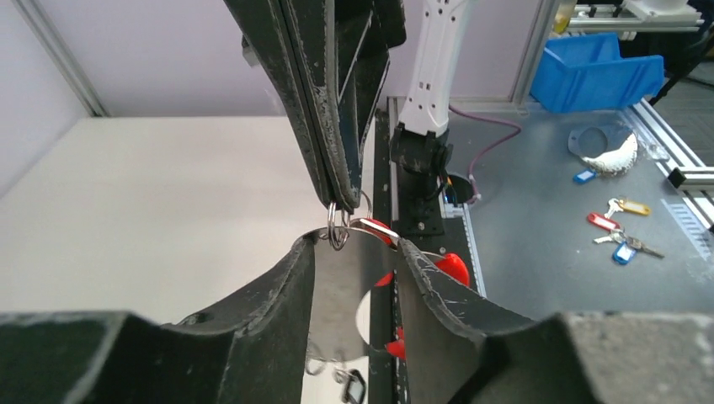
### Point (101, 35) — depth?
0.766 m

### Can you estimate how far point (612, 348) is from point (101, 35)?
1.003 m

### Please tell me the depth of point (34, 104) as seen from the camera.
0.743 m

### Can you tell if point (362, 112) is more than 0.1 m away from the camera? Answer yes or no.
yes

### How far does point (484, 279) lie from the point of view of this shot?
0.525 m

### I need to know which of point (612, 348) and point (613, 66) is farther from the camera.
point (613, 66)

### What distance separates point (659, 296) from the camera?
0.496 m

